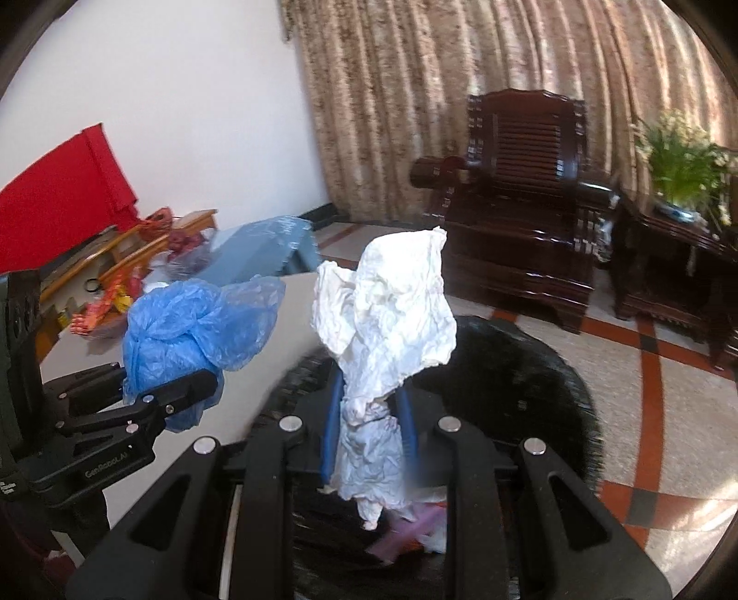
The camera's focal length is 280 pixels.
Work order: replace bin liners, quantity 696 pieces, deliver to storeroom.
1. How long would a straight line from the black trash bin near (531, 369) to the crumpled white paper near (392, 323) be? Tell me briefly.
Approximately 23.4 cm.
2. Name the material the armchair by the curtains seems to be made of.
Dark polished wood
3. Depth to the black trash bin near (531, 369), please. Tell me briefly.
The depth is 26.1 cm.
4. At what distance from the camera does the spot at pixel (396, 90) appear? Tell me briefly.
About 157.8 cm.
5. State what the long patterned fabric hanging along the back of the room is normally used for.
It is normally used to cover a window and block light or give privacy.
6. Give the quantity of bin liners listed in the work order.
The work order lists 696 pieces.
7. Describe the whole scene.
A robot gripper holds a crumpled white piece of paper or tissue above a black-lined bin, while another gripper on the left holds a crumpled blue plastic bag. Behind them are a table with assorted items, a dark wooden armchair, and a potted plant on a small dark table. Patterned curtains hang at the back, and the floor is speckled with reddish-brown bands.
